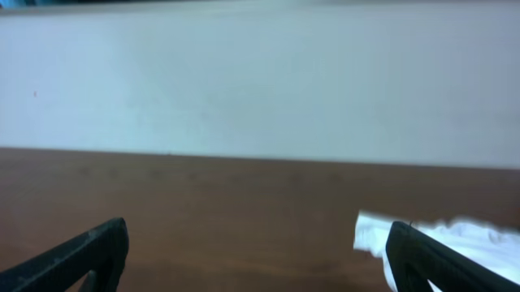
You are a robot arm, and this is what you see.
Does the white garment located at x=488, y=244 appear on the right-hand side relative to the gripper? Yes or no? Yes.
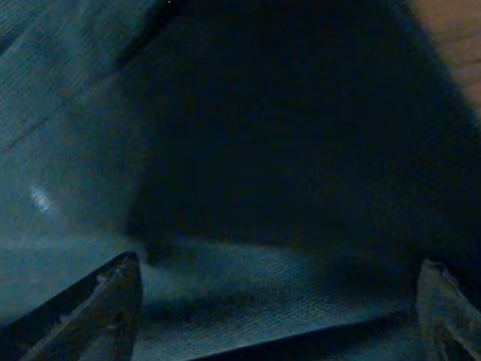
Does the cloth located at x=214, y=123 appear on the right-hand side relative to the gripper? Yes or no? No.
